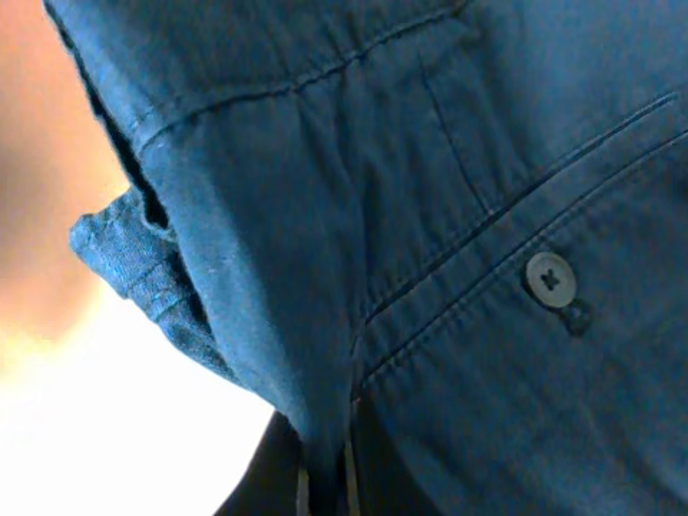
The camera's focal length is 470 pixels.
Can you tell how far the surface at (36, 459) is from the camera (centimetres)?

23.7 cm

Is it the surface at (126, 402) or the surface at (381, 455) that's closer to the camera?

the surface at (381, 455)

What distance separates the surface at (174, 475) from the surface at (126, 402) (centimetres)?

4.2 cm

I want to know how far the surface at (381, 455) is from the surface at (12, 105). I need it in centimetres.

24.3 cm

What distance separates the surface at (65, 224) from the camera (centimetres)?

21.6 cm

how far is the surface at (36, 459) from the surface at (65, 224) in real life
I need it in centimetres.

12.8 cm

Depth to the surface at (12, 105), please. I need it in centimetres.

21.5 cm

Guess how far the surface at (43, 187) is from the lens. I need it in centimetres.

21.6 cm

